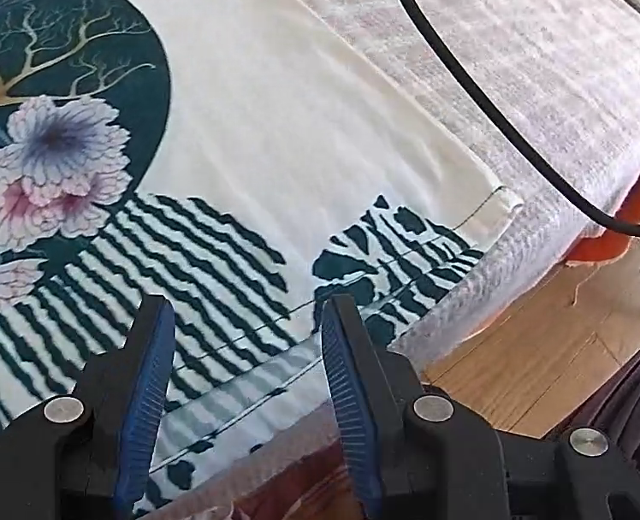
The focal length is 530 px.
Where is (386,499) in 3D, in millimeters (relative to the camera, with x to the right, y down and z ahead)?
(10, 35, 71)

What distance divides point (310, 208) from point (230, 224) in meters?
0.031

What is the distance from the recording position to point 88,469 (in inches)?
2.68

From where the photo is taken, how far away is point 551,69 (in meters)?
0.320

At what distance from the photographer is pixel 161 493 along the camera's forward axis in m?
0.129

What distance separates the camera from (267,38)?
0.245 metres

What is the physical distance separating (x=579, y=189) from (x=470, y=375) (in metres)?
0.372

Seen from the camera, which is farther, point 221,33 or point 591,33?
point 591,33

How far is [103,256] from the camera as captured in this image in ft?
0.512

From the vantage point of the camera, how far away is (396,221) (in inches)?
8.00

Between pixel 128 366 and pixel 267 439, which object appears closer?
pixel 128 366

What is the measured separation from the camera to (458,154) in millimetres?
233

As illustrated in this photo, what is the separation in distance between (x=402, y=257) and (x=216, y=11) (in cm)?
16.2

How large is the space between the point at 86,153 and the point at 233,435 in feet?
0.367

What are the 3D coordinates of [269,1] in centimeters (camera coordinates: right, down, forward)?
(-2.6, -14.3, 26.6)

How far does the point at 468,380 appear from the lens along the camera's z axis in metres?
0.580

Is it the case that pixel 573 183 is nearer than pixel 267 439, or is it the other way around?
pixel 267 439
